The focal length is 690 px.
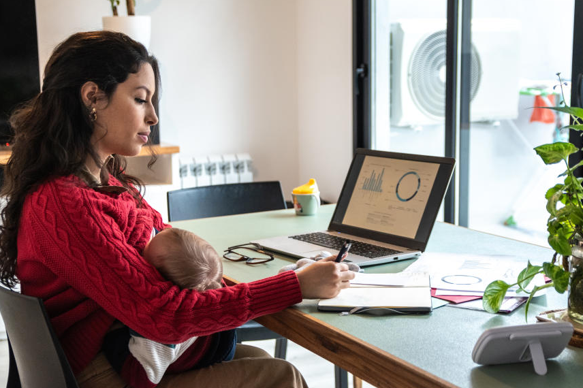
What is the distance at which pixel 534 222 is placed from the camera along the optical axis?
119 inches

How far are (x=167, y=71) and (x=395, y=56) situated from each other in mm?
1252

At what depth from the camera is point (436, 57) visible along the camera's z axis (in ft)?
11.0

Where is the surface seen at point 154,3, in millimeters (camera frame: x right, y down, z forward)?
(-746, -1035, 3740)

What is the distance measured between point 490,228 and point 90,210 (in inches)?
97.0

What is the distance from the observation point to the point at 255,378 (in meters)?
1.26

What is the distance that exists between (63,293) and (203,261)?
24 centimetres

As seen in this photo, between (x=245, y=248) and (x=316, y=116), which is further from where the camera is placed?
(x=316, y=116)

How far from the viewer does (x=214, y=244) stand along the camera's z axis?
1.72 m

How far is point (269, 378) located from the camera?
1266 mm

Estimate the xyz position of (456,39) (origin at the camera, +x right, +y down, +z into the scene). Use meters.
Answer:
(0.76, -0.71, 3.16)

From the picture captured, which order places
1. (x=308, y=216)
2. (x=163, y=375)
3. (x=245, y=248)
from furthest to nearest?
(x=308, y=216), (x=245, y=248), (x=163, y=375)

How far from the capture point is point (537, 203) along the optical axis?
9.82 feet

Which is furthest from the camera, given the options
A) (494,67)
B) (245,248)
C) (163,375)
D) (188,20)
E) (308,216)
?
(188,20)

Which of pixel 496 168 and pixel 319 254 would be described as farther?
pixel 496 168

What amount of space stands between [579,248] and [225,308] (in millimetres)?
567

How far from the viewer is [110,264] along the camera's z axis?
44.2 inches

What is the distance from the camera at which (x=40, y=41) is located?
345cm

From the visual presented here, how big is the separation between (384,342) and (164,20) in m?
3.11

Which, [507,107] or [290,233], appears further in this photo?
[507,107]

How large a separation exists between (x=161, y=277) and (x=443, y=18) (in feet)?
8.25

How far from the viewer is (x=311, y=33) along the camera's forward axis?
404cm

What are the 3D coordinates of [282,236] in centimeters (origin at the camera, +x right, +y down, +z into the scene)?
(-2, 11, 173)
